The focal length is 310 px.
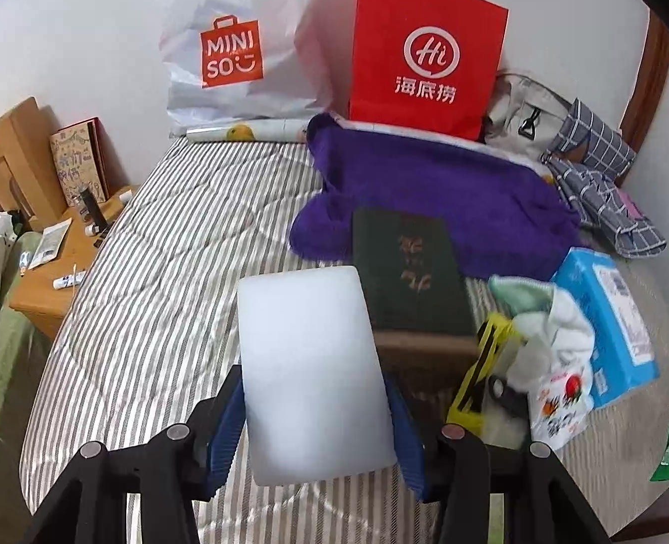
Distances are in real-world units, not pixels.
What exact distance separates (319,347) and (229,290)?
6.73 inches

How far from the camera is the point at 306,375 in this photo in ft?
0.315

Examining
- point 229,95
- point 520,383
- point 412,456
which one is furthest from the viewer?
point 229,95

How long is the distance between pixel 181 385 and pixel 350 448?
0.156 meters

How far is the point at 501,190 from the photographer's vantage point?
389 mm

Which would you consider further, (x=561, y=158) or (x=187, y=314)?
(x=561, y=158)

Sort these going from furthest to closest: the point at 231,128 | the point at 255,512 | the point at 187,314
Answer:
the point at 231,128
the point at 187,314
the point at 255,512

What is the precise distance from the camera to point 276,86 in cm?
35.9

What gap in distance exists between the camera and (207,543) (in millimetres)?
123

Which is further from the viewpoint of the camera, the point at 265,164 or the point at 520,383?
the point at 265,164

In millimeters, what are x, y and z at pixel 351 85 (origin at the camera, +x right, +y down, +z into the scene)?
(32, -314, 449)

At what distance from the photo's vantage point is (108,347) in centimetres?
19.8

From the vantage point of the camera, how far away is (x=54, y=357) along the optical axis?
18.3 centimetres

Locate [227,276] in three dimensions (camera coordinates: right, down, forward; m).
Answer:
(-0.093, 0.003, 0.258)

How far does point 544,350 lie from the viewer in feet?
0.608

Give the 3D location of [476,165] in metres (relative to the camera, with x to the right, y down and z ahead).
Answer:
(0.209, -0.159, 0.400)

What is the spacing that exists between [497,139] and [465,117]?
9.4cm

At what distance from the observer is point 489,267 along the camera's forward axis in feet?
0.891

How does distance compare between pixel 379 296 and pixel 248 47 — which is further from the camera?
pixel 248 47

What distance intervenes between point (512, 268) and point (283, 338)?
26.1 cm

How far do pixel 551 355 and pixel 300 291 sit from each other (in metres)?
0.199

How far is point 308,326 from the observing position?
0.104 meters
